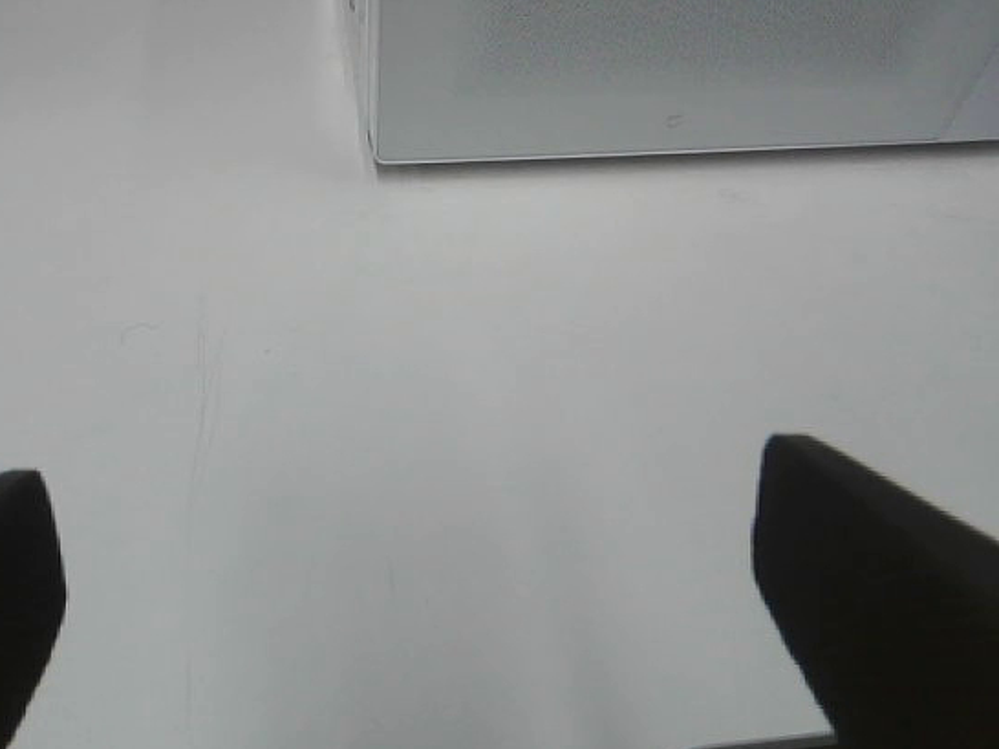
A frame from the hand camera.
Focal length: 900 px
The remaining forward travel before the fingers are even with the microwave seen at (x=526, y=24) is 37.6 cm.
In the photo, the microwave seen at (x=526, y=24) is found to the right of the gripper.
